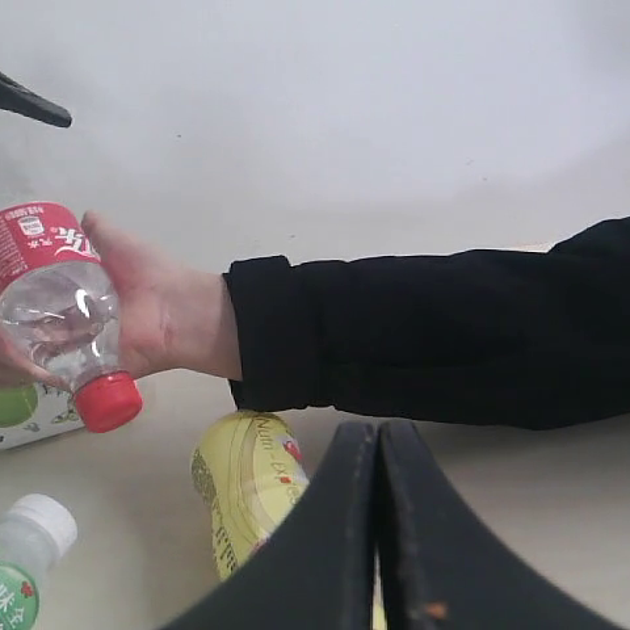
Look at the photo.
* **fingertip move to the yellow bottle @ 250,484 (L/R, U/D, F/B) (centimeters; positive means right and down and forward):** -6.0, 13.7, 17.7
